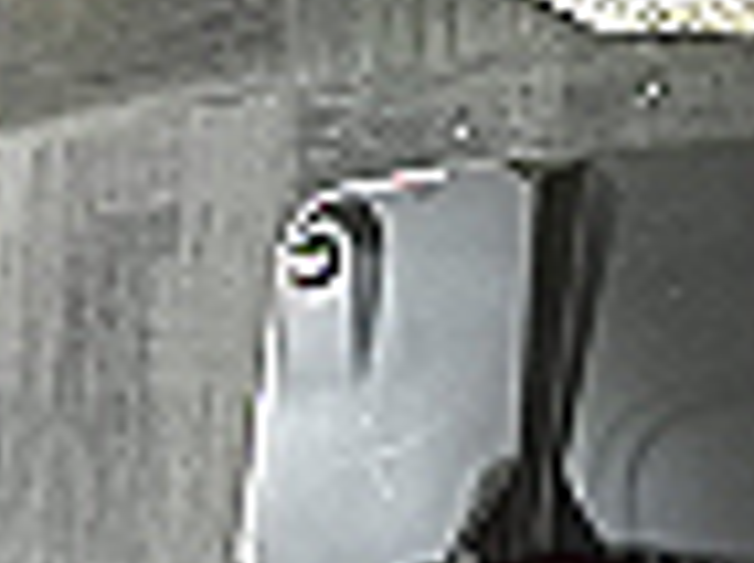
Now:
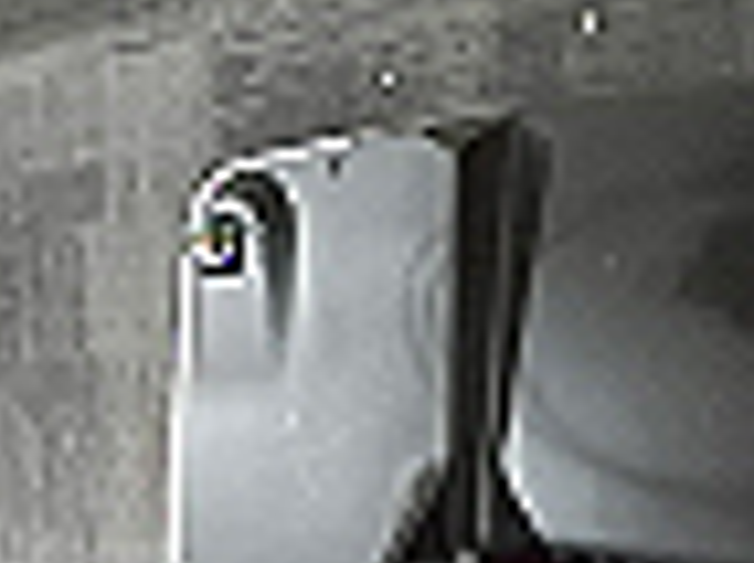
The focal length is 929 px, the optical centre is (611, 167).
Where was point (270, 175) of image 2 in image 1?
[362, 200]
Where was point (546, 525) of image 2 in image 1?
[603, 526]
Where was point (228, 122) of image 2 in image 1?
[303, 170]
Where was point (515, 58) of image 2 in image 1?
[579, 121]
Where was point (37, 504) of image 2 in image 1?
[83, 535]
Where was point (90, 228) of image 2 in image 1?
[163, 266]
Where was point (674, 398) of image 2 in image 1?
[727, 412]
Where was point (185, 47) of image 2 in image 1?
[271, 101]
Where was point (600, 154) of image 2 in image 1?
[666, 193]
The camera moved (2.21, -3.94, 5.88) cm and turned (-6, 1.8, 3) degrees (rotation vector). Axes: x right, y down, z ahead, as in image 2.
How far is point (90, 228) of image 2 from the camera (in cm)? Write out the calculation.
Match in image 1: (163, 266)
Lens distortion: small
Corrected for the turn = (163, 266) rotated by (6, -1.8, -3) degrees = (133, 193)
Disparity in x = 133 − 90 = 43 px
Pixels from centre = 133 − 611 = -478 px
Depth = (focal length × move right − pixels from centre × move ahead) / disparity = (929 × 2.21 − (-478) × 5.88) / 43 = (2053.09 − (-2810.64)) / 43 = 4863.73 / 43 = 113.1 cm
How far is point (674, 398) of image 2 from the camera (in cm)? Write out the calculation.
Match in image 1: (727, 412)
Lens distortion: small
Corrected for the turn = (727, 412) rotated by (6, -1.8, -3) degrees = (705, 304)
Disparity in y = 304 − 398 = -94 px
Pixels from centre = 304 − 167 = 137 px
Depth = (focal length × move down − pixels from centre × move ahead) / disparity = (929 × (-3.94) − 137 × 5.88) / (-94) = (-3660.26 − 805.56) / (-94) = -4465.82 / (-94) = 47.5 cm
